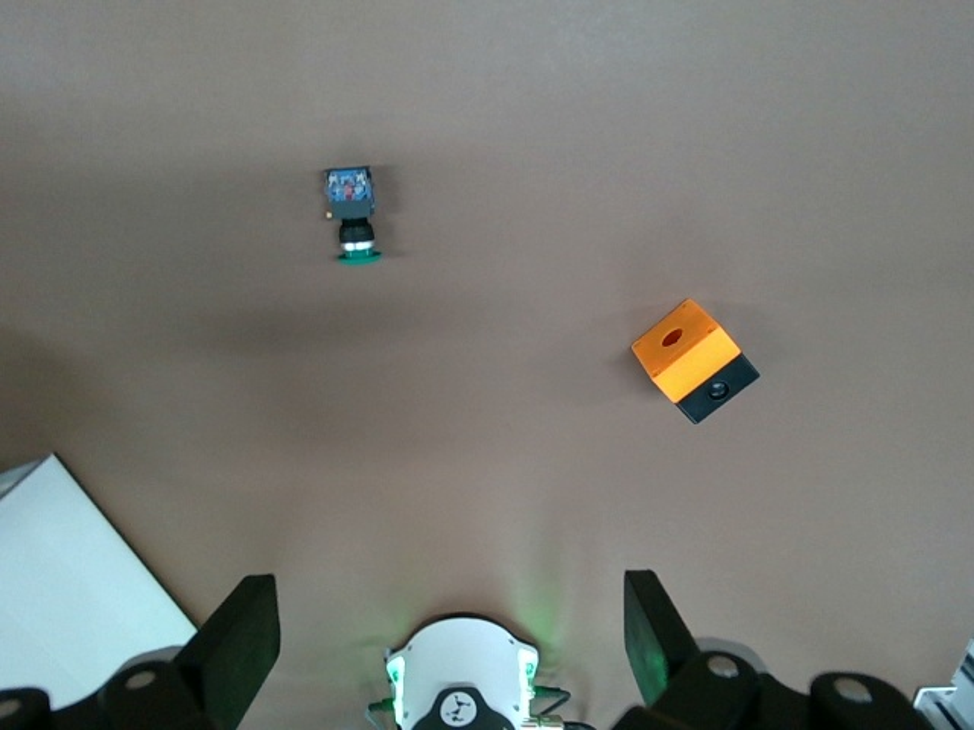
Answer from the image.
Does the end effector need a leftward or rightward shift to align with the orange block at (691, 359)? right
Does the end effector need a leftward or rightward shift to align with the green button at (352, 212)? left
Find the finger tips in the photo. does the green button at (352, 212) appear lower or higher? Higher.
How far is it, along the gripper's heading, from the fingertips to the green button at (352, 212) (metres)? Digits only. 0.334
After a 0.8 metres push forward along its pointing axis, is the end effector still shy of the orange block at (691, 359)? No.
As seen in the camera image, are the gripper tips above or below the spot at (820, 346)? Below.
